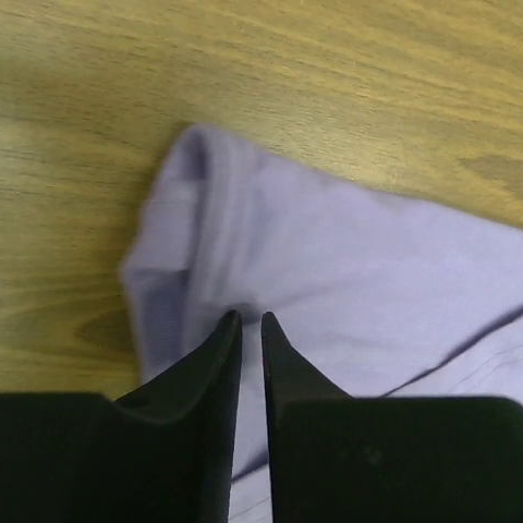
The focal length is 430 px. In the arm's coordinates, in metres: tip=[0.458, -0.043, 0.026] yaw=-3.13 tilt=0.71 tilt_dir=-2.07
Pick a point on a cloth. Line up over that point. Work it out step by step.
Cloth: at (397, 291)
Spot straight below the gripper: (243, 314)
Offset right in the picture ~ 0.068 m
Offset up in the picture ~ 0.000 m
Picture right, in the arm's axes = (cos(yaw), sin(yaw)) = (cos(-3.13), sin(-3.13)) = (-1.000, -0.012)
Picture up, in the arm's axes = (-sin(yaw), cos(yaw)) = (0.012, -1.000)
Move = offset right * picture right + offset up * picture up = 0.068 * (-1.000, -0.012) + 0.000 * (0.012, -1.000) = (-0.068, -0.001) m
New position = tip + move = (0.458, -0.043) + (-0.068, -0.001) = (0.390, -0.044) m
Distance to move = sqrt((-0.068)**2 + (-0.001)**2) = 0.068 m
Lined up already (within 0.02 m)? 0.068 >= 0.02, so no
